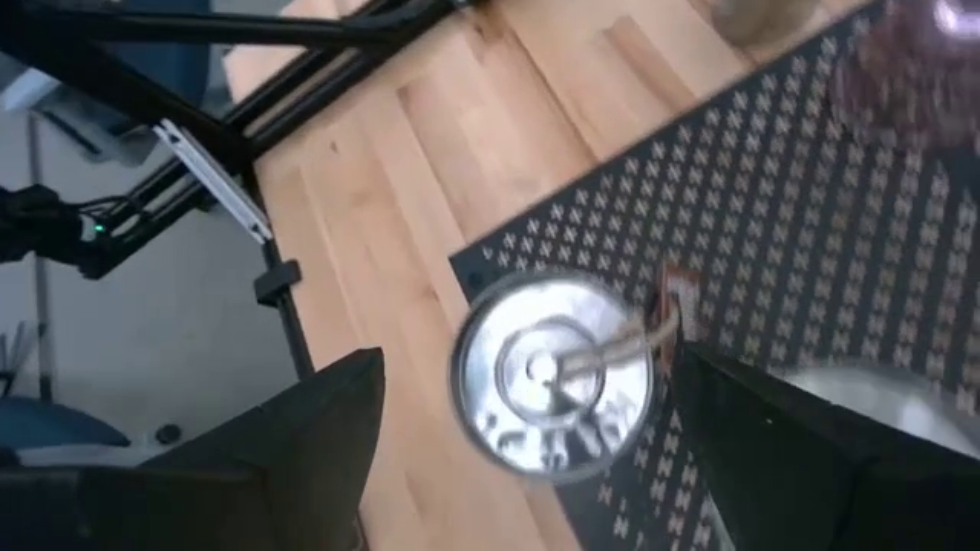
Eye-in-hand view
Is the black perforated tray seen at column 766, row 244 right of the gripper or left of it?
right

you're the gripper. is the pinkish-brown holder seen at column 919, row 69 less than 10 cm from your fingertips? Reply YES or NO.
NO

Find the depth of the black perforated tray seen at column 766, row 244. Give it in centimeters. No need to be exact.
~24 cm

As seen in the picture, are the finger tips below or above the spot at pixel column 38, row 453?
above

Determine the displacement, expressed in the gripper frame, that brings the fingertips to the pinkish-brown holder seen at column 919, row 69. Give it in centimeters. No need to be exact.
right by 18 cm; up by 7 cm; forward by 13 cm

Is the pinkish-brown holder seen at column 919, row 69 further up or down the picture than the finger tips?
up

